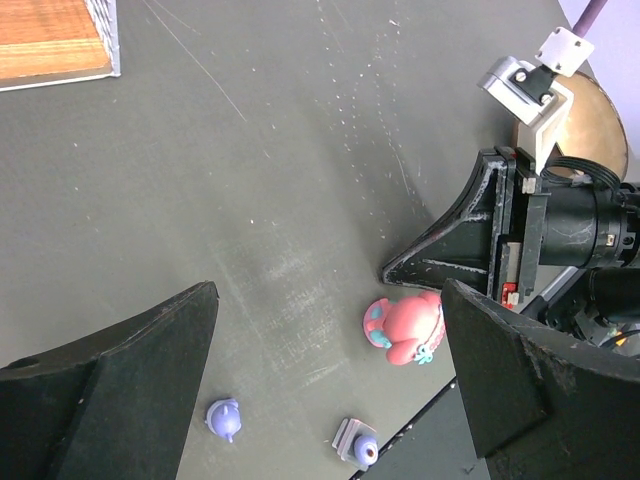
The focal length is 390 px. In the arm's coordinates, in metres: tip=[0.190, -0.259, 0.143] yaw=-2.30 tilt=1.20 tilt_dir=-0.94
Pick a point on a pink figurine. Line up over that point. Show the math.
Pink figurine: pixel (407, 327)
Spot straight below the gripper: (240, 316)
Offset right in the image ≈ 0.102 m
Offset up in the image ≈ -0.006 m
Image right, in the arm's axes = (cos(yaw), sin(yaw)) = (cos(-2.30), sin(-2.30)) = (-0.666, -0.746)
Image up, in the arm's axes = (-sin(yaw), cos(yaw)) = (0.746, -0.666)
Move = offset right · image right + offset up · image up = 0.102 · (-0.666, -0.746) + (-0.006) · (0.746, -0.666) = (-0.072, -0.072) m
Target = tip + move = (0.190, -0.259) + (-0.072, -0.072) = (0.118, -0.331) m
Distance to move = √((-0.072)² + (-0.072)²) = 0.102 m
Lined up before the move (within 0.02 m)? 0.102 ≥ 0.02, so no
